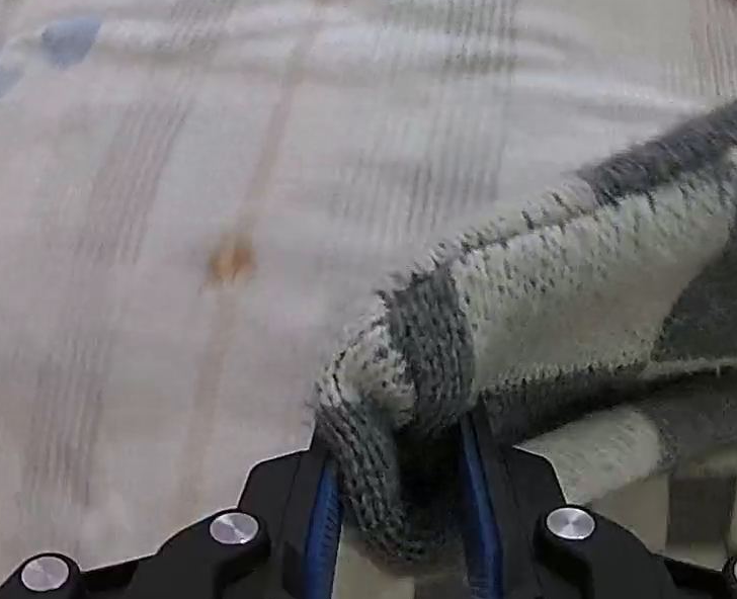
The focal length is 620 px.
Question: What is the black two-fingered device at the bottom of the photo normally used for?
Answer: Grasping and holding objects.

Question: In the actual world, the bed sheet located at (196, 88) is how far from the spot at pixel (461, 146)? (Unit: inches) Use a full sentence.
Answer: The estimated distance from the spot at pixel (461, 146) to the bed sheet located at (196, 88) is 7.4 inches.

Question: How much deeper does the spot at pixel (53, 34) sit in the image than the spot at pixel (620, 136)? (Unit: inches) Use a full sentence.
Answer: The depth of the spot at pixel (53, 34) exceeds that of the spot at pixel (620, 136) by 2.3 inches.

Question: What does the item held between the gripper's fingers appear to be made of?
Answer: It appears to be made of soft knitted yarn.

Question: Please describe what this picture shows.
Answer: A black gripper with blue-lined fingers is grasping a grey-and-white checked knitted textile that lies on a pale, striped fabric surface with a small orange-brown spot.

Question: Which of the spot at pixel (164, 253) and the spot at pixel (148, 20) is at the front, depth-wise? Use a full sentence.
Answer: Comparing the spot at pixel (164, 253) and the spot at pixel (148, 20), the smaller distance from the camera belongs to the spot at pixel (164, 253).

